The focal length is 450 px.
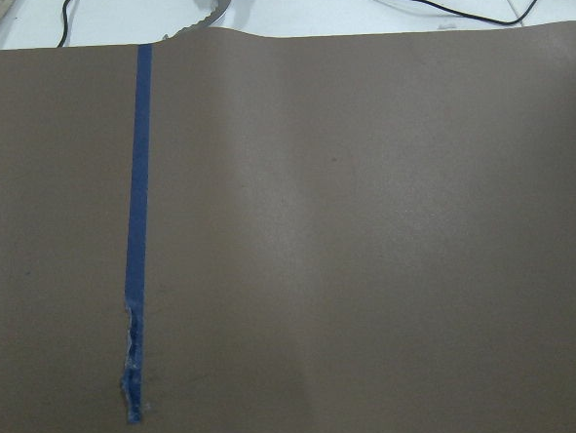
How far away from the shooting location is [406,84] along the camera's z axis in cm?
33.0

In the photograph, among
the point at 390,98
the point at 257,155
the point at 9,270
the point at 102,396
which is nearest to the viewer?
the point at 102,396

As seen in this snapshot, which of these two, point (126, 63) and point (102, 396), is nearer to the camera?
point (102, 396)

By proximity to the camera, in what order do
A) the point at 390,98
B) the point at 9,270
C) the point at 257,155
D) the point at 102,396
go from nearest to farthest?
the point at 102,396
the point at 9,270
the point at 257,155
the point at 390,98

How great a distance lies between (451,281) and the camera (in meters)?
0.253

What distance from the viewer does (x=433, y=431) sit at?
0.213m

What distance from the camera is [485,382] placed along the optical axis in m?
0.226

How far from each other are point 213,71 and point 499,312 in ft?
0.793

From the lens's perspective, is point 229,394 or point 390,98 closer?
point 229,394

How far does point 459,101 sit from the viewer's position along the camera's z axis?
0.323 meters

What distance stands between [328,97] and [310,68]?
31mm

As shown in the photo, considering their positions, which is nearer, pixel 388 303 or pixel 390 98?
pixel 388 303

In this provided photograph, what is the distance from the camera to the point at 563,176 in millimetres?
295

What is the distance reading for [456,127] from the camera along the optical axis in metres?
0.311

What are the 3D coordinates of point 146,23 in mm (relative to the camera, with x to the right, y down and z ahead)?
(-155, -211, 499)

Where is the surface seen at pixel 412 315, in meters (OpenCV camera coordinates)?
(0.067, 0.053, 0.241)

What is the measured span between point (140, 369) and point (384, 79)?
25.0cm

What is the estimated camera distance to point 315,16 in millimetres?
526

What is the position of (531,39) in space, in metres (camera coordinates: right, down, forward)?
(0.194, -0.141, 0.362)

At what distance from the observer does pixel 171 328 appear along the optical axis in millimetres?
231

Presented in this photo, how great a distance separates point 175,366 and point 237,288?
5.0 centimetres

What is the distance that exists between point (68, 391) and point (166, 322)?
0.176 ft

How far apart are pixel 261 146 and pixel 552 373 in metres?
0.207
